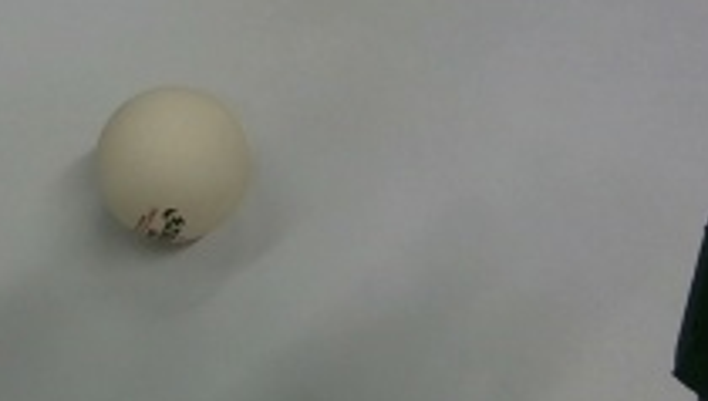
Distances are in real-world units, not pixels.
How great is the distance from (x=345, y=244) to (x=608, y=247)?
7.5cm

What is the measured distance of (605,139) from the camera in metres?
0.238

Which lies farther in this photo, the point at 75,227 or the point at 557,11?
the point at 557,11

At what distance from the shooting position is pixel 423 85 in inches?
9.35

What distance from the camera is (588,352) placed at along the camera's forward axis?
20.3 cm

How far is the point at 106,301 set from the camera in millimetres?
187

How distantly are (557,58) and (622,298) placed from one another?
0.274 feet

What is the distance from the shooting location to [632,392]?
0.199 m

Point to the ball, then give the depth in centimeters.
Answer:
(170, 166), 17.2 centimeters

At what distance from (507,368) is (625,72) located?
0.371 feet

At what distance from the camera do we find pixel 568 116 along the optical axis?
24.0 cm

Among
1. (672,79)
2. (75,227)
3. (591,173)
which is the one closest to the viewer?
(75,227)

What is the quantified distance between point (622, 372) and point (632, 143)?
74mm

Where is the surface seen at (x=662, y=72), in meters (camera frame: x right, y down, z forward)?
(0.099, -0.042, 0.255)

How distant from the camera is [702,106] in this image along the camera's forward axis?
250 millimetres

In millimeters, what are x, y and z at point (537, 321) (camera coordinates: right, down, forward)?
(48, 33, 205)

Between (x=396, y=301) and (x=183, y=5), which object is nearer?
(x=396, y=301)

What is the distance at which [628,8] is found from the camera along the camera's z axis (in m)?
0.267
